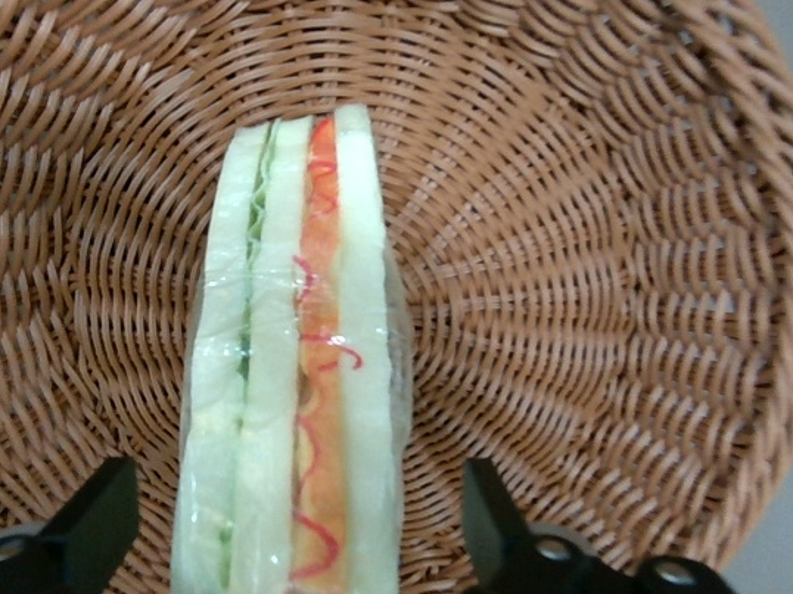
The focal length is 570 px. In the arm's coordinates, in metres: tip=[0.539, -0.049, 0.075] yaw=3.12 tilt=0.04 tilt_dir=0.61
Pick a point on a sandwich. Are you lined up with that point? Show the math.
Sandwich: at (299, 425)
Going straight down, the gripper lands at: (305, 469)
Error right in the image ≈ 0.002 m
Error up in the image ≈ 0.027 m
Image right, in the arm's axes = (cos(yaw), sin(yaw)) = (cos(3.12), sin(3.12)) = (-1.000, 0.022)
Image up, in the arm's axes = (-sin(yaw), cos(yaw)) = (-0.022, -1.000)
Move = error right × image right + error up × image up = 0.002 × (-1.000, 0.022) + 0.027 × (-0.022, -1.000) = (-0.003, -0.027) m
New position = tip + move = (0.539, -0.049) + (-0.003, -0.027) = (0.536, -0.076) m
Distance to move = √((-0.003)² + (-0.027)²) = 0.027 m
Lined up (within 0.02 m)? 0.027 ≥ 0.02, so no
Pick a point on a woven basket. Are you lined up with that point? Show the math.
Woven basket: at (580, 220)
Going straight down, the gripper lands at: (305, 469)
Error right in the image ≈ 0.095 m
Error up in the image ≈ 0.066 m
Image right, in the arm's axes = (cos(yaw), sin(yaw)) = (cos(3.12), sin(3.12)) = (-1.000, 0.022)
Image up, in the arm's axes = (-sin(yaw), cos(yaw)) = (-0.022, -1.000)
Move = error right × image right + error up × image up = 0.095 × (-1.000, 0.022) + 0.066 × (-0.022, -1.000) = (-0.096, -0.064) m
New position = tip + move = (0.539, -0.049) + (-0.096, -0.064) = (0.443, -0.113) m
Distance to move = √((-0.096)² + (-0.064)²) = 0.115 m
Lined up (within 0.02 m)? 0.115 ≥ 0.02, so no
